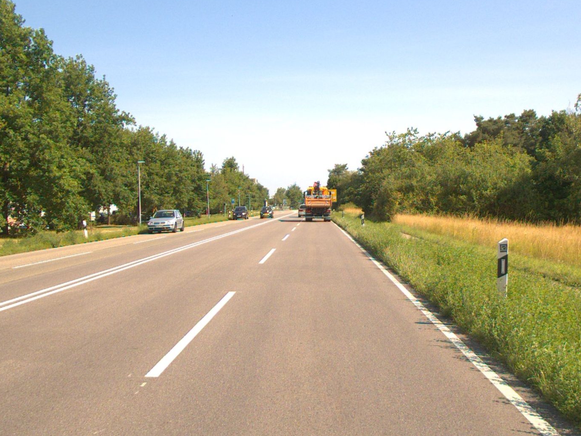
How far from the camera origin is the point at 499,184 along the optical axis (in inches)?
2041

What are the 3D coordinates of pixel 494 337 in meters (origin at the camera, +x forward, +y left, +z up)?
(7.11, -2.15, -1.20)

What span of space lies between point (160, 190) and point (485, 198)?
1526 inches

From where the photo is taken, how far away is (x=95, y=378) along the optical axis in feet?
20.4

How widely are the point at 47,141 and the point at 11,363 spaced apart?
38.1m

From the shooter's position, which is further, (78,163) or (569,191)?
(78,163)

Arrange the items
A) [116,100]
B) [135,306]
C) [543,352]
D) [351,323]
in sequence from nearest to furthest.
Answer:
1. [543,352]
2. [351,323]
3. [135,306]
4. [116,100]

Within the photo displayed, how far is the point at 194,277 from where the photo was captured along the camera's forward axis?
48.0 ft

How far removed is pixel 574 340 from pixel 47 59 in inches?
1719

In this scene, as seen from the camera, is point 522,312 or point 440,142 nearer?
point 522,312

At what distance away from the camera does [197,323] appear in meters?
9.06

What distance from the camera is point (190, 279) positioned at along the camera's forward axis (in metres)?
14.3

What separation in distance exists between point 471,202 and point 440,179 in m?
4.29

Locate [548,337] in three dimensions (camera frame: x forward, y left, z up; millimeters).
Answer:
(6303, -2418, -1068)

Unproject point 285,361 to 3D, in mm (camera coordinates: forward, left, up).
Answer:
(6844, 46, -1358)

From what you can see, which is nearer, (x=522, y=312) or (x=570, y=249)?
(x=522, y=312)

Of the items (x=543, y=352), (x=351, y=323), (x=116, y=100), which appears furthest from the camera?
(x=116, y=100)

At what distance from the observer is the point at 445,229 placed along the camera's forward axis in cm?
3332

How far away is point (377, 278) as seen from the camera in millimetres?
14626

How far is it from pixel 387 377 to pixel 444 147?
71.6 m

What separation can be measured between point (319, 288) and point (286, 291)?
80 cm

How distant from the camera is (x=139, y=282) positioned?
1364 cm

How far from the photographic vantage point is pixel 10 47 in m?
43.9
